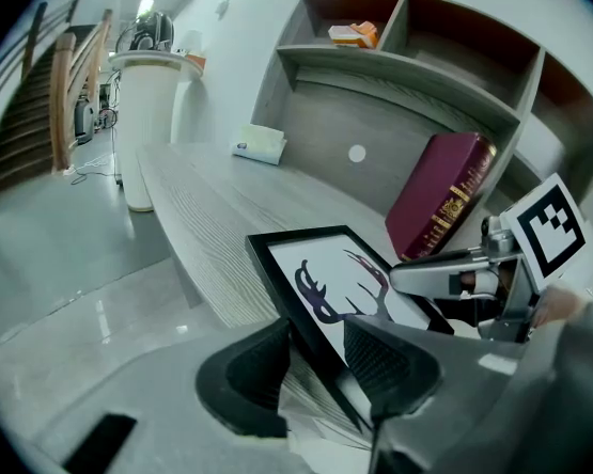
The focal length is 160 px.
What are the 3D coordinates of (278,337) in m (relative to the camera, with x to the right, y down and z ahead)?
(-0.011, 0.054, 0.078)

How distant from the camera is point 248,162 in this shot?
1.286 feet

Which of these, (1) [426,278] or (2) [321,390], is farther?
(1) [426,278]

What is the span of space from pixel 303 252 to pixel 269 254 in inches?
1.23

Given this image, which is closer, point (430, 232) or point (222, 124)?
point (430, 232)

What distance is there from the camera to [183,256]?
129 mm

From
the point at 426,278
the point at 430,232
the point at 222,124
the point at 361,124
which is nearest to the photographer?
the point at 426,278

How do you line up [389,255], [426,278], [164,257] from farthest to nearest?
[164,257] → [389,255] → [426,278]

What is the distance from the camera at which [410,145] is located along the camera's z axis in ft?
1.052

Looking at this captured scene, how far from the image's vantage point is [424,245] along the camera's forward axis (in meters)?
0.202

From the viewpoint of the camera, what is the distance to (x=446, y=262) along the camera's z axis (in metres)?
0.113

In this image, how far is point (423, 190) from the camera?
0.727ft

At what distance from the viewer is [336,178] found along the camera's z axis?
0.476m

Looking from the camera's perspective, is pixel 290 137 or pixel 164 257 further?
pixel 164 257

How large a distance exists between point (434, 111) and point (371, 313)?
46.7 centimetres

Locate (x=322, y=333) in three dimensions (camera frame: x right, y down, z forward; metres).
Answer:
(0.017, 0.068, 0.101)

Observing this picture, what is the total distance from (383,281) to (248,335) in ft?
0.502

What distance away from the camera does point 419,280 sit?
0.422 ft

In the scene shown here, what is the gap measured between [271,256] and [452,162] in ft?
0.899

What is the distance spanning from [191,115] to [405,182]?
1.431m

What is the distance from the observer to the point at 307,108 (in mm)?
453

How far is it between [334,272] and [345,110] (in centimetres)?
48.6

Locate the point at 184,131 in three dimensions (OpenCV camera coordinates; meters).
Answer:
(-0.923, -0.851, 1.054)
